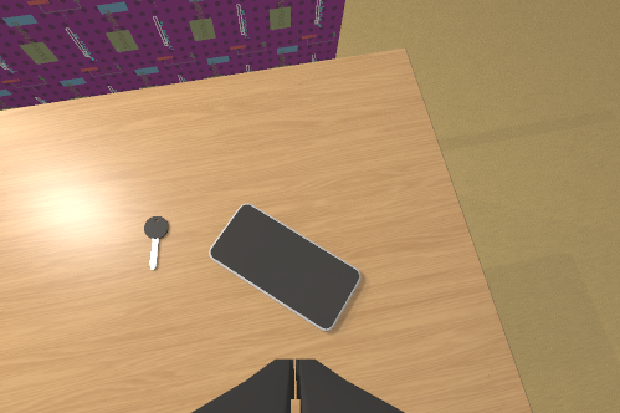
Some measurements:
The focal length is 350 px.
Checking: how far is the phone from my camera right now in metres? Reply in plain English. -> I'd estimate 0.37 m.
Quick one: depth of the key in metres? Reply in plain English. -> Depth: 0.38 m.
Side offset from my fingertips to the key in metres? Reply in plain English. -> Roughly 0.15 m left.
